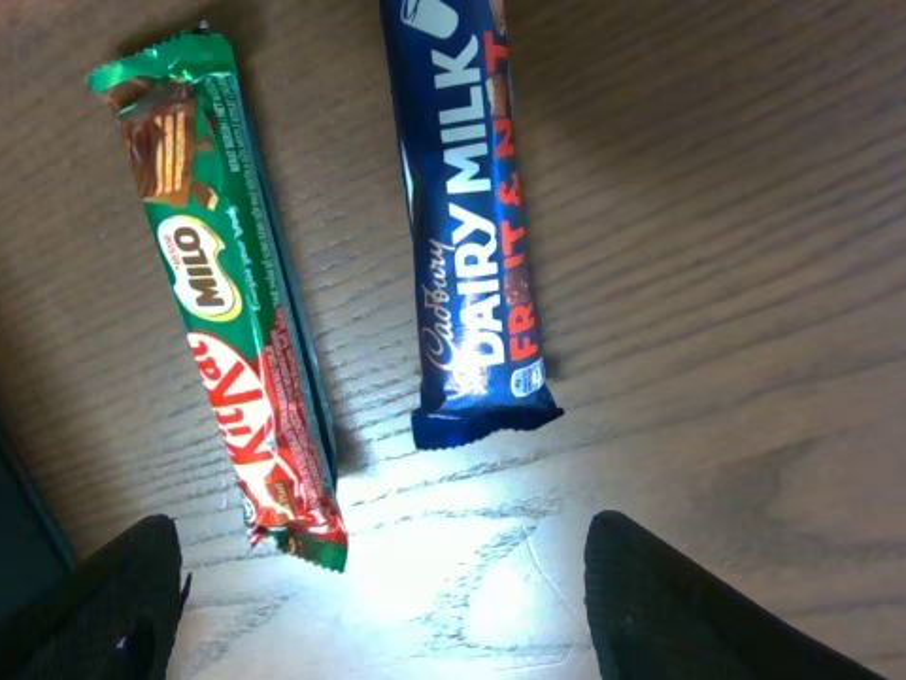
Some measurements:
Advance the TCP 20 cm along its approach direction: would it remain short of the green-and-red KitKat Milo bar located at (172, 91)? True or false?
False.
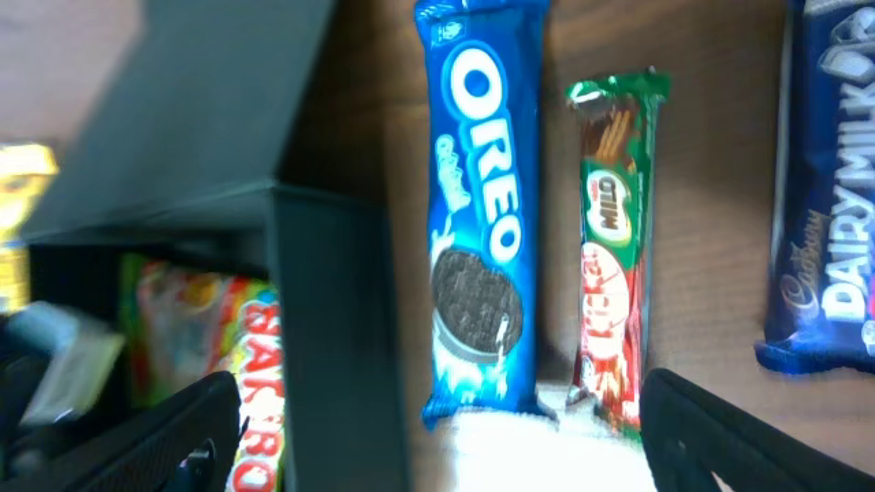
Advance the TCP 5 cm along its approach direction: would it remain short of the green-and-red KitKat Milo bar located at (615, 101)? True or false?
True.
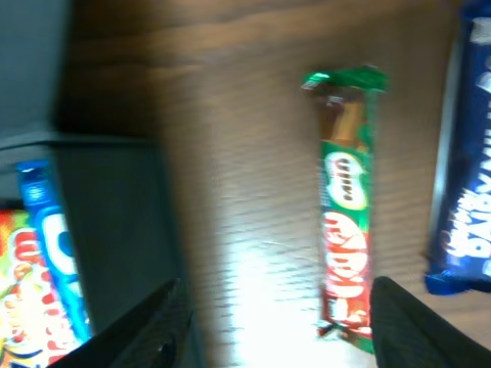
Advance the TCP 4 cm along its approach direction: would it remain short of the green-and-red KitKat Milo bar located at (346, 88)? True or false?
True.
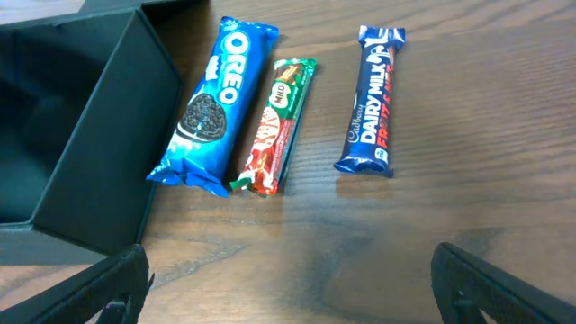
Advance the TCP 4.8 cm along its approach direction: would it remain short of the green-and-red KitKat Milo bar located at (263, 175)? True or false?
True.
